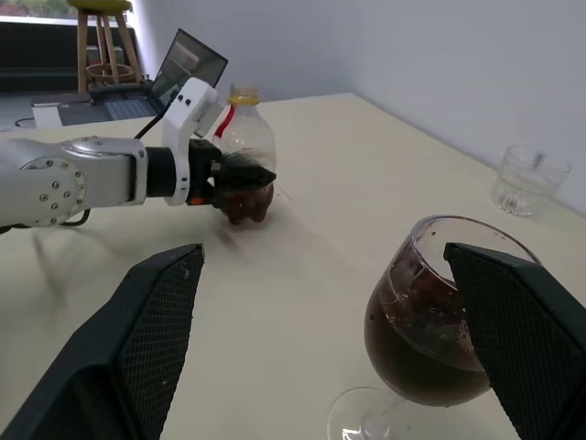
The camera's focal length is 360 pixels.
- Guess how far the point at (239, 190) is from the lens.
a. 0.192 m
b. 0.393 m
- b. 0.393 m
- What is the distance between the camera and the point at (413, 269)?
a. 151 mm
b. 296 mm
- a. 151 mm
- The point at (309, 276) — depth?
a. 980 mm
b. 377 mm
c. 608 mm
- b. 377 mm
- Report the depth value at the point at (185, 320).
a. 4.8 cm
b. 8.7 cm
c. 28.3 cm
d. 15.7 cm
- b. 8.7 cm
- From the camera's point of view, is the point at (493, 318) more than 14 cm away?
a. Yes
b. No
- b. No
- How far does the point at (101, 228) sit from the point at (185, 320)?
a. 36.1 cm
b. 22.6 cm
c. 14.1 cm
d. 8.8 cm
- a. 36.1 cm
